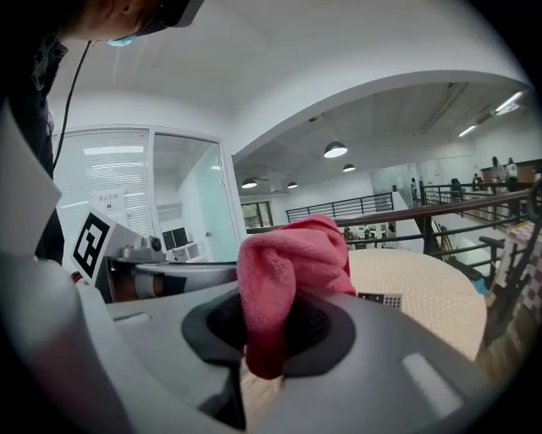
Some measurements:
What's the front-to-back distance from pixel (232, 197) to pixel (315, 135), relative to the camera, in m? Tell me briefly.
Answer:
Pixel (315, 135) is farther from the camera than pixel (232, 197) by 2.48 m.
I'm trying to tell which is farther from the camera, pixel (218, 208) or pixel (372, 123). Tell me briefly.
Answer:
Of pixel (218, 208) and pixel (372, 123), the more remote from the camera is pixel (372, 123).
How long would a straight line from pixel (370, 208) to pixel (315, 135) be, in m? Tell me briefly.
Answer:
The distance separating pixel (370, 208) and pixel (315, 135) is roughly 4.98 m.
Determine whether pixel (355, 114) or pixel (299, 155) is closer to the camera. Tell me briefly.
Answer:
Of pixel (299, 155) and pixel (355, 114), the one nearer the lens is pixel (355, 114).
How far does the camera sit from pixel (370, 208), in m? Tell me briefly.
Answer:
Pixel (370, 208) lies at roughly 6.08 m from the camera.
